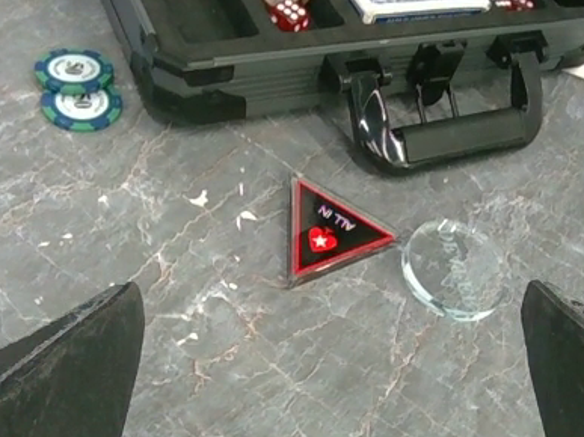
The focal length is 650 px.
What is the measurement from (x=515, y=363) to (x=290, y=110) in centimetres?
18.1

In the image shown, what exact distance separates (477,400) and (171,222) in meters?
0.168

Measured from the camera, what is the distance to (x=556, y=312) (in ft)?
0.407

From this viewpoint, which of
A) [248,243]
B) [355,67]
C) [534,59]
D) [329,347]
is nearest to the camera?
[329,347]

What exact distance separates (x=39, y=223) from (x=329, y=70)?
0.530 ft

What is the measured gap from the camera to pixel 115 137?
1.133 feet

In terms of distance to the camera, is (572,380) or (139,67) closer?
(572,380)

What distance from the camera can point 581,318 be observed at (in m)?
0.114

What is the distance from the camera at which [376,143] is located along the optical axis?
35.2 cm

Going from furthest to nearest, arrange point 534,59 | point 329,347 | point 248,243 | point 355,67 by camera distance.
point 534,59 > point 355,67 > point 248,243 > point 329,347

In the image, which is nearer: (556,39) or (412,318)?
(412,318)

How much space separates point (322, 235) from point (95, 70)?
0.510 feet

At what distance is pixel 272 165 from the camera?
357 millimetres

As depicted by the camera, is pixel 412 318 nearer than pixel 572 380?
No

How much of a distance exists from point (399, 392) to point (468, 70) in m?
0.214

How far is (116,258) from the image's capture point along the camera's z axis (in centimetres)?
30.4

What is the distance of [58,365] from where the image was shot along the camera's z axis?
10.6 centimetres

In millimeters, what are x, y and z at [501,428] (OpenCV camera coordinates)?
(96, 96, 290)

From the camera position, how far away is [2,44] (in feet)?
1.211

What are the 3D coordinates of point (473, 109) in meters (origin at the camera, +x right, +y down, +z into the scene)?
(0.116, -0.070, 0.409)

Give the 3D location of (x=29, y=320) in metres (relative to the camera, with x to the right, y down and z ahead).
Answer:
(-0.108, 0.042, 0.278)

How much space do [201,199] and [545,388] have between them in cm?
22.9

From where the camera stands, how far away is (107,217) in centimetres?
31.6
